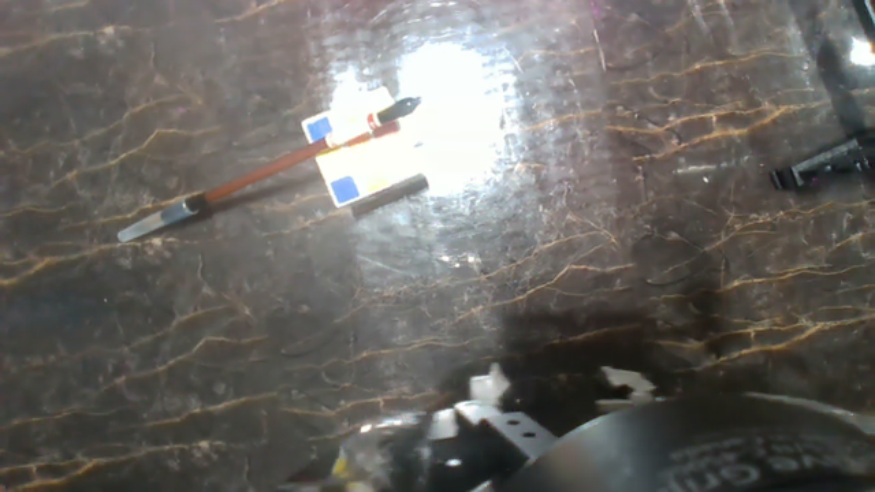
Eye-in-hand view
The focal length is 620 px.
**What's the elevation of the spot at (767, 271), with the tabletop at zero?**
Roughly 0.0 cm

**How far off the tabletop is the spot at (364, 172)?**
Roughly 5.5 cm

